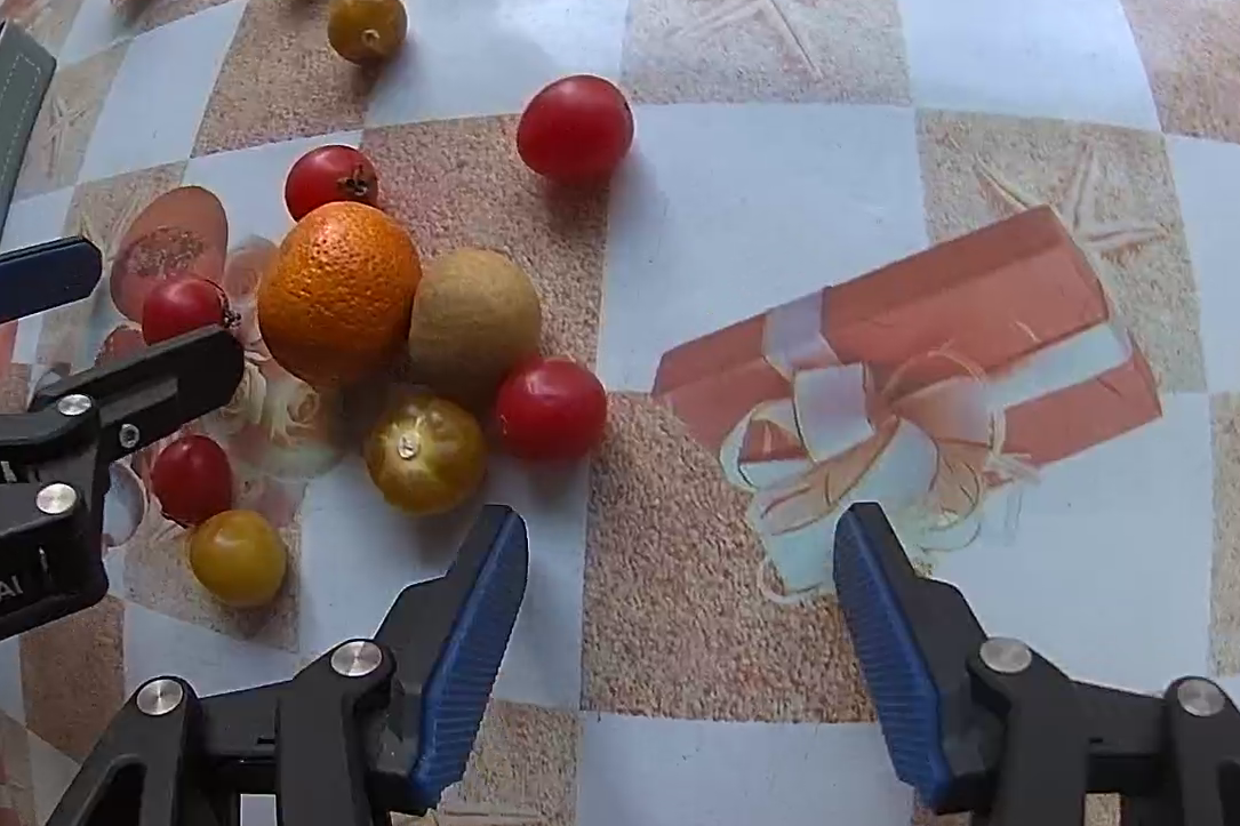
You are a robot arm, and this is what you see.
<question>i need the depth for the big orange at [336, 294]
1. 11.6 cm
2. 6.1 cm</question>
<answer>1</answer>
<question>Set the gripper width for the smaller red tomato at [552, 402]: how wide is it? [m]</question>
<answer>0.019 m</answer>
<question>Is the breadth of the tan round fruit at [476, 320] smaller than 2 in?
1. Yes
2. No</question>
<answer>1</answer>
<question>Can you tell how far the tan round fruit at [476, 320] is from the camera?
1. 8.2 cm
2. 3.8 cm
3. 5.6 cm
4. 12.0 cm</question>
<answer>4</answer>
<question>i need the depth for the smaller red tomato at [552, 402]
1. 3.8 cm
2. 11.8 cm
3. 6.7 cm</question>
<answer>2</answer>
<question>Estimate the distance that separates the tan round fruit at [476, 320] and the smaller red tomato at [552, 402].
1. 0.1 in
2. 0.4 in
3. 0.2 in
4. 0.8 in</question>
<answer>4</answer>
